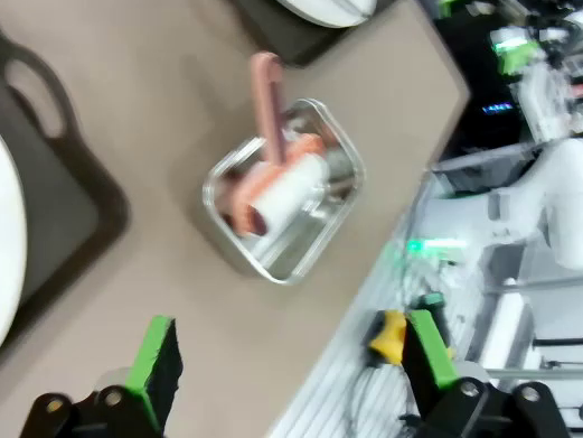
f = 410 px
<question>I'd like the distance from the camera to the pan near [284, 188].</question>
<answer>402 mm</answer>
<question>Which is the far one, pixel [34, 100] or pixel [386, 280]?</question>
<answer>pixel [386, 280]</answer>
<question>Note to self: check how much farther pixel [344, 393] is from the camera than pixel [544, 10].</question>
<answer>366 mm</answer>
